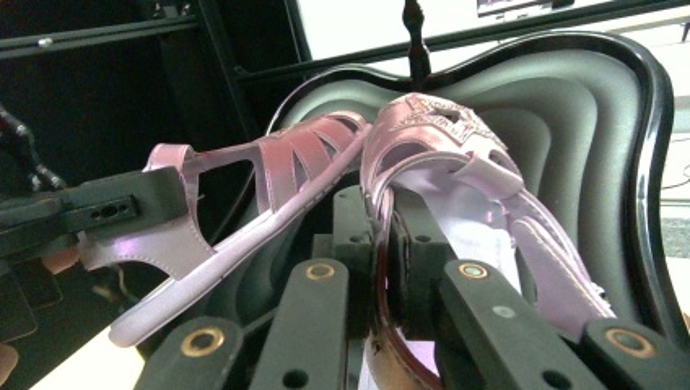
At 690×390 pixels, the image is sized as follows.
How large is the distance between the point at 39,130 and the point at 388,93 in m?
1.007

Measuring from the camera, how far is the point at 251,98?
138.7 cm

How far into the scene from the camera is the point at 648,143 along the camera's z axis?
0.566 feet

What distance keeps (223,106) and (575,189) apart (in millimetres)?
1375

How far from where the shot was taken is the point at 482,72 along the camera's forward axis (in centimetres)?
25.3

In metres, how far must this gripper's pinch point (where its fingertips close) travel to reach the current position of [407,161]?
0.021

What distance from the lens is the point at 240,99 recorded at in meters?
1.366

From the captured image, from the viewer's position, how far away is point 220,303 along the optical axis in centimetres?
23.9

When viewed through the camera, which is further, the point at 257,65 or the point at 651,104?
the point at 257,65

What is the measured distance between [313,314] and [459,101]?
0.744ft

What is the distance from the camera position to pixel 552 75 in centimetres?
22.2

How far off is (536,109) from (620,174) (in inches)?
2.47

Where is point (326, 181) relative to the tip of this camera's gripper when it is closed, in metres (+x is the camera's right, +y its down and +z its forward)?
(-0.018, -0.014, 0.075)

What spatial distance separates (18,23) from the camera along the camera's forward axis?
0.854 metres

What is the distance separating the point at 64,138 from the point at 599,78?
1.154 m

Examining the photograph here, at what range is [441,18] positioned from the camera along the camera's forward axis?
52.63 inches

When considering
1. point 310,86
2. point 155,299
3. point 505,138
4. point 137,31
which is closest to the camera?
point 155,299

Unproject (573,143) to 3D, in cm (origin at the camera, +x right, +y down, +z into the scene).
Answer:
(12.6, -2.8, 19.2)

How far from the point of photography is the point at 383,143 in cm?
13.3

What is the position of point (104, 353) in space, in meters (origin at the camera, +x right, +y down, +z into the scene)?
(-0.272, 0.181, 0.399)

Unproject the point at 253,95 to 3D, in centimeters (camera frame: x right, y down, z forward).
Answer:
(-35.4, -38.8, 137.6)

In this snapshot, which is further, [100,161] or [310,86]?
[100,161]

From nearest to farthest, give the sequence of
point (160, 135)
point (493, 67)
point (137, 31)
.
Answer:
point (493, 67) < point (137, 31) < point (160, 135)

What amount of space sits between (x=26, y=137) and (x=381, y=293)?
0.623 ft

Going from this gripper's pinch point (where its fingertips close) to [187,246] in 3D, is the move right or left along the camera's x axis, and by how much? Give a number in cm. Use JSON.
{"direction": "left", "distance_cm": 8.2}

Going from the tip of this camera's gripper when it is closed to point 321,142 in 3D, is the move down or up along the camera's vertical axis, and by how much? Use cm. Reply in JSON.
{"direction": "up", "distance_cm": 3.5}

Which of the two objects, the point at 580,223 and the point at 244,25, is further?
the point at 244,25
